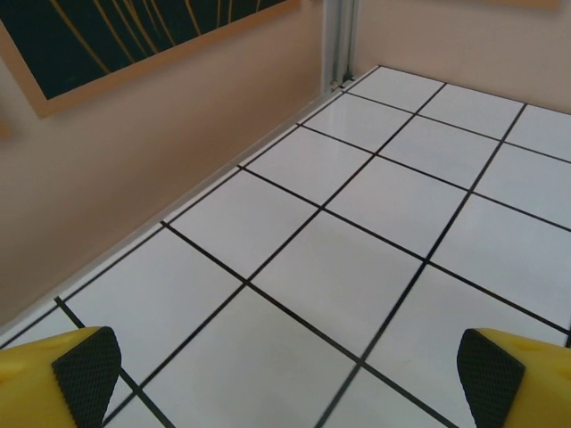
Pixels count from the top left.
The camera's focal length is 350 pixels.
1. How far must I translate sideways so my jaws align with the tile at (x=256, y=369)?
2.0 cm left
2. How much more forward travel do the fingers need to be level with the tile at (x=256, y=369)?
around 9.0 cm
